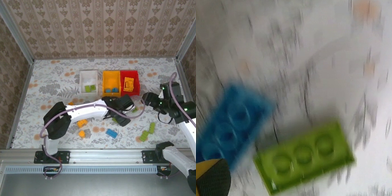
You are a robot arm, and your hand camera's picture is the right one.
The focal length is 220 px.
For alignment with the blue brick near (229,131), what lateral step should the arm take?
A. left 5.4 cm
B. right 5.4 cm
A
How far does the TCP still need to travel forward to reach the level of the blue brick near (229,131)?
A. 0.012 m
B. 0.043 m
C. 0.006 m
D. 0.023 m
B
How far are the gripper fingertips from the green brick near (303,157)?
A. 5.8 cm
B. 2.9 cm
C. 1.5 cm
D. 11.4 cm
A
